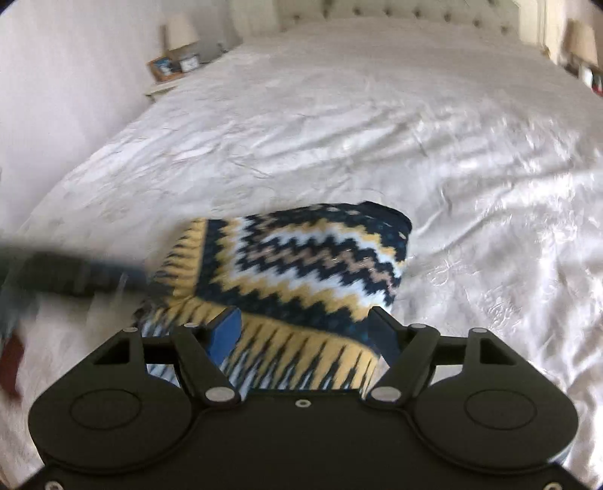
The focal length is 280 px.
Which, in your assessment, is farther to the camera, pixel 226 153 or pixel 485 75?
pixel 485 75

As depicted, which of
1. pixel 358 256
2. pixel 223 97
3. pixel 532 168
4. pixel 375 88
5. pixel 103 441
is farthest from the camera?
pixel 223 97

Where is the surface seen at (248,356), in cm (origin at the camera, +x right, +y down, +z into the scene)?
(-4.0, 7.7, 18.9)

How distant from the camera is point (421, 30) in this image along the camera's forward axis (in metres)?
0.735

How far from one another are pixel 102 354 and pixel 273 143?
38.7 cm

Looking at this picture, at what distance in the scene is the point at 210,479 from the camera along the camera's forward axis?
0.105ft

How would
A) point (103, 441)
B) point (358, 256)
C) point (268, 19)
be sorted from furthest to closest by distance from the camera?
1. point (268, 19)
2. point (358, 256)
3. point (103, 441)

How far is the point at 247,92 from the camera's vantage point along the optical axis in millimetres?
579

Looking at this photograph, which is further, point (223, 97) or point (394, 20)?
point (394, 20)

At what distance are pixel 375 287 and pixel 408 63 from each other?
2.260ft

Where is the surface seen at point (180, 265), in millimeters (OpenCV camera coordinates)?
(-119, 15, 248)

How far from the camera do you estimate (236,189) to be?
0.339 m

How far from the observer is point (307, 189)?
1.042 ft

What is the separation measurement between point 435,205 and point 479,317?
0.130m

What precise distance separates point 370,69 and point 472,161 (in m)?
0.442

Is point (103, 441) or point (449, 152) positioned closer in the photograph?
point (103, 441)

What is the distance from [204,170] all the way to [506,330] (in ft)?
1.369

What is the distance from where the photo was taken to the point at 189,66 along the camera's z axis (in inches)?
46.36

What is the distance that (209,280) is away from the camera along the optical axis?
23.4cm

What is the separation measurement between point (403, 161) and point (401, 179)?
0.036m

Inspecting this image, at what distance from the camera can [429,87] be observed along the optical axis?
0.478 m

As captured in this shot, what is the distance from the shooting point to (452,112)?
1.293 feet

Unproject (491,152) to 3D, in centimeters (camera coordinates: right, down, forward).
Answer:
(26.3, -13.7, 31.2)
